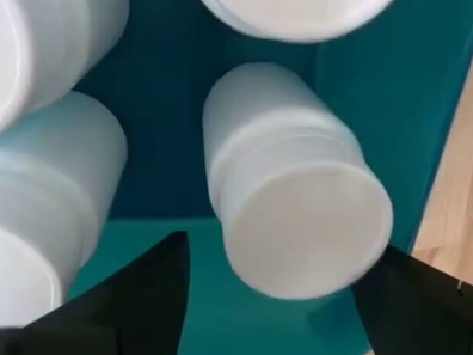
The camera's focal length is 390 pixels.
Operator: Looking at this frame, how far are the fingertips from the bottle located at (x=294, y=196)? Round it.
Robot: Around 4 cm, I'd say.
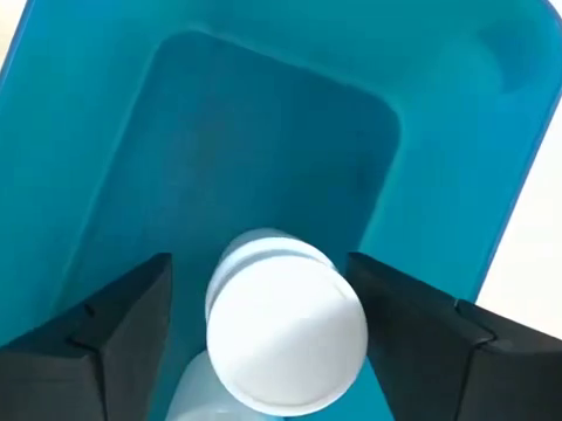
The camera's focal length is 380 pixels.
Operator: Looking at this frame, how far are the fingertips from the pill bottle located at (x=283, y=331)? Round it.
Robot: Around 3 cm, I'd say.
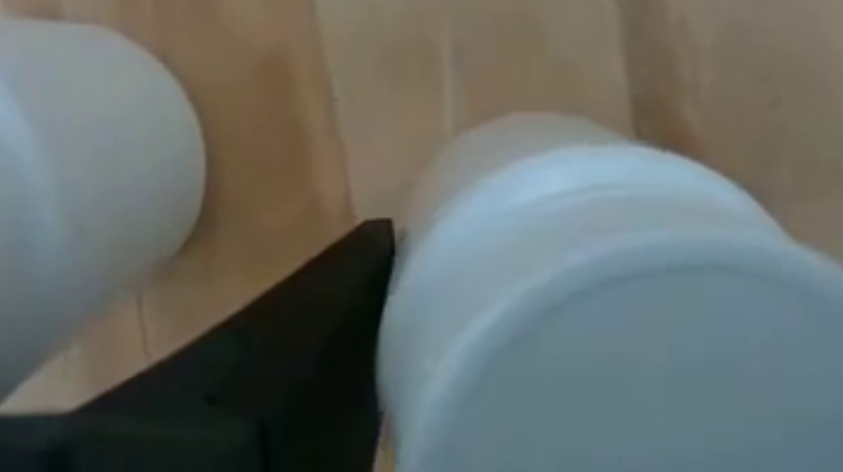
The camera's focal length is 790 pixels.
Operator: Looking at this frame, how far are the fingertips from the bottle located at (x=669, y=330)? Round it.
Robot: Around 6 cm, I'd say.
